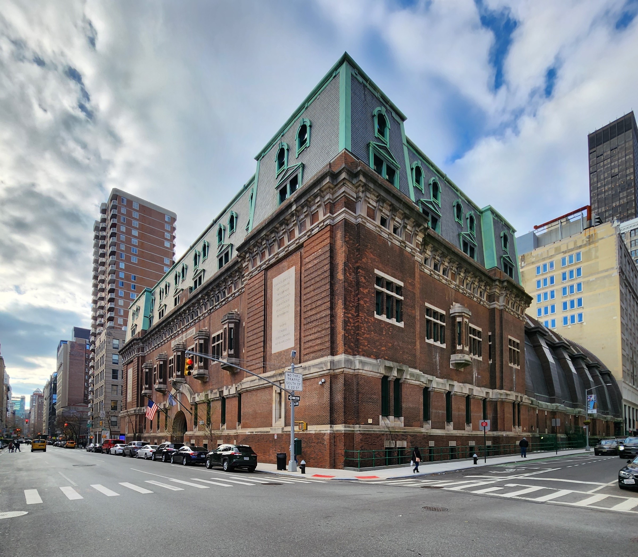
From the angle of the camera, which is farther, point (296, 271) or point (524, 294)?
point (524, 294)

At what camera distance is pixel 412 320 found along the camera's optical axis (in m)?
33.0

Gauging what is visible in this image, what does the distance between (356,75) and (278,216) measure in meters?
10.9

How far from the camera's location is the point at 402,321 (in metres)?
31.8

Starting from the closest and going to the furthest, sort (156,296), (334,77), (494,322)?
(334,77)
(494,322)
(156,296)

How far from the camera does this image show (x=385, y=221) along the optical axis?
3141 centimetres

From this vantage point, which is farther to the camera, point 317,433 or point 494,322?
point 494,322

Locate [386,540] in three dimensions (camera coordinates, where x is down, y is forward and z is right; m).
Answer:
(4.92, 8.77, 1.28)

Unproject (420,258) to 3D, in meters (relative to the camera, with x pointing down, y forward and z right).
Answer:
(-1.51, 35.19, 7.66)

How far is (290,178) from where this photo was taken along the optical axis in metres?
34.2

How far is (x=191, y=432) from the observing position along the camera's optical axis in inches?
1903

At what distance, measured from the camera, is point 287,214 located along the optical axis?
32594 mm

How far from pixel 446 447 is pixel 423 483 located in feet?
53.3

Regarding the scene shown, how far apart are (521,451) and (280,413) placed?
66.7 ft

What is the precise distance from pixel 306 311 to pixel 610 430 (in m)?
74.3

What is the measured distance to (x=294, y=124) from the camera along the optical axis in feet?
117

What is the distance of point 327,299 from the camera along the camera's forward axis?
27953 millimetres

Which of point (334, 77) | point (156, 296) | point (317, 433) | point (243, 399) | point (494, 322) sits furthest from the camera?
point (156, 296)

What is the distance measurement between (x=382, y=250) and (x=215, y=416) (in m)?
23.5

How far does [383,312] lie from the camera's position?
3008 centimetres

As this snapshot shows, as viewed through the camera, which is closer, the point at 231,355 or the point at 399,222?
the point at 399,222

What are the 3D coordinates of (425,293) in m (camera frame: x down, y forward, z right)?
(1.18, 36.06, 8.26)

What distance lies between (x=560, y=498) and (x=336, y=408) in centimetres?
1288
